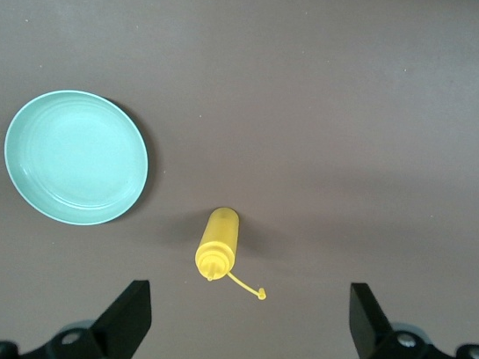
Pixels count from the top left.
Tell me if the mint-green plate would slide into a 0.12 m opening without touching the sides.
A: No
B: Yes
A: No
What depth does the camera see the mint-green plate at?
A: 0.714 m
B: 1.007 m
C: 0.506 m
C: 0.506 m
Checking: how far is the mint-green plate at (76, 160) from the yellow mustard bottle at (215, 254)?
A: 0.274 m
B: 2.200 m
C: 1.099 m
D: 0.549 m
A: 0.274 m
